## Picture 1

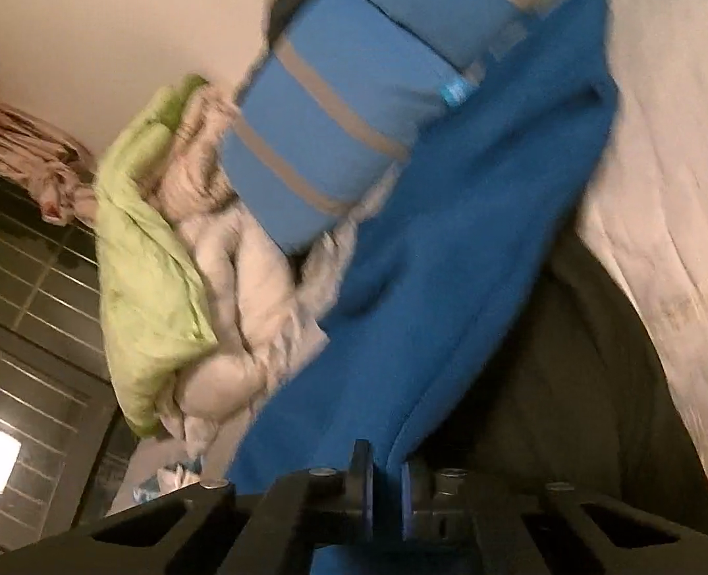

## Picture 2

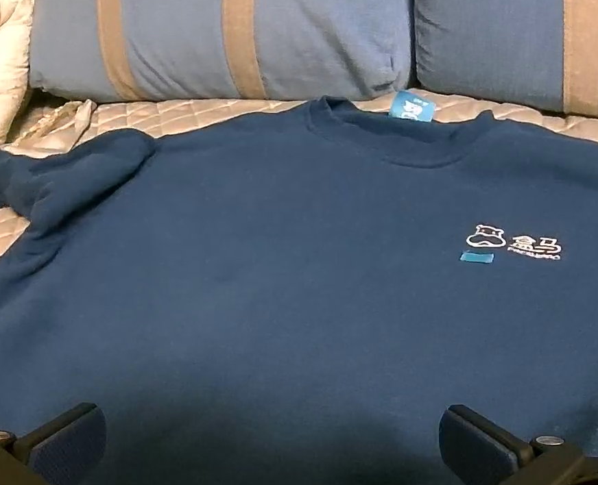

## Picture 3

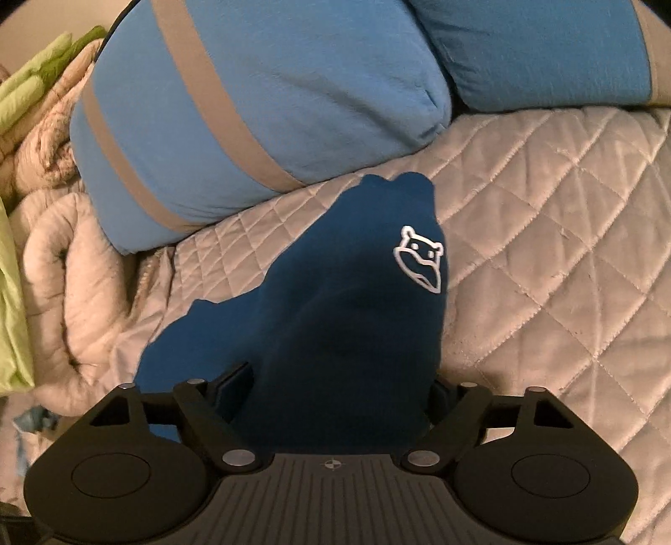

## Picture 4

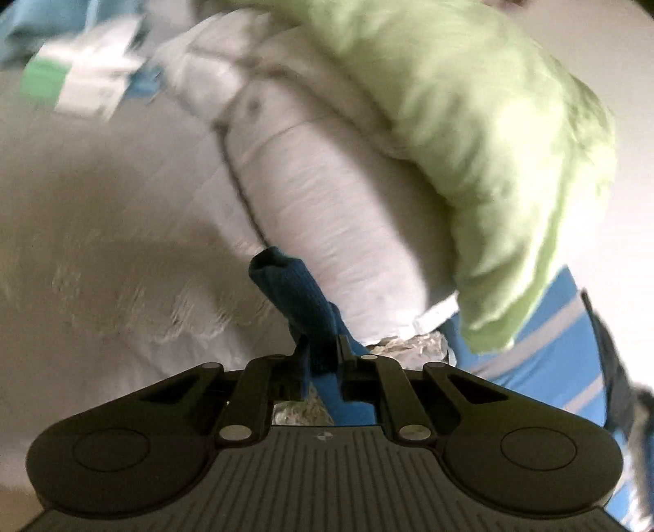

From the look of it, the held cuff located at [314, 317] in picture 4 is 5.0 in from the camera.
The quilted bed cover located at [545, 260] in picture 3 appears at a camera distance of 5.6 in.
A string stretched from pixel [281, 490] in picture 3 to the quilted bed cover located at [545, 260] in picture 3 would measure 6.5 in.
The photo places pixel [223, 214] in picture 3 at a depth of 15.7 in.
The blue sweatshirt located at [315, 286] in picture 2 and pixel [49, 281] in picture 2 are 7.8 in apart.
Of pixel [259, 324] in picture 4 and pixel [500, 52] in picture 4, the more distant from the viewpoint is pixel [259, 324] in picture 4.
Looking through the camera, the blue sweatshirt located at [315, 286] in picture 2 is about 11.7 in away.
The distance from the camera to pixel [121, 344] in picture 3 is 15.1 in.
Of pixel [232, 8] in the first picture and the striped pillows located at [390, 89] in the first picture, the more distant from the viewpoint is pixel [232, 8] in the first picture.
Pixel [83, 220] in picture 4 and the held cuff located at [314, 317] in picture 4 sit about 8.1 in from each other.
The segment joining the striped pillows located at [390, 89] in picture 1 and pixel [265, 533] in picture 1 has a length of 31.5 in.
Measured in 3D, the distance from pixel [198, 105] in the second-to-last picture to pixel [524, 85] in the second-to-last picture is 11.5 in.
